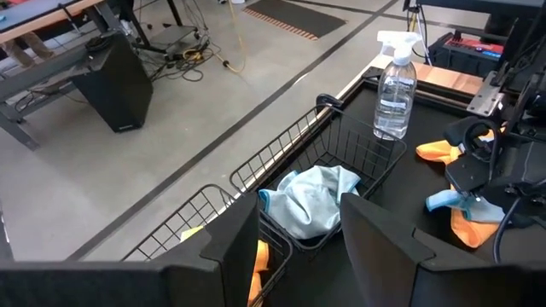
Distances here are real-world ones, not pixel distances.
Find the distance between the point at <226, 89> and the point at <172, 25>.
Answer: 1.626 m
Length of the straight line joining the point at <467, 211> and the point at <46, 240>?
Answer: 2.186 m
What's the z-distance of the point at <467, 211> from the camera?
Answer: 0.503 m
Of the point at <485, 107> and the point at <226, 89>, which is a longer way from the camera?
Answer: The point at <226, 89>
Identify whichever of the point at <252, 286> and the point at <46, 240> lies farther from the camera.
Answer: The point at <46, 240>
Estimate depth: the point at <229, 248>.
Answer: 0.063 m
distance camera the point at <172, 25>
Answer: 3.429 m
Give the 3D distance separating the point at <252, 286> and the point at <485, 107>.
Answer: 0.690 m
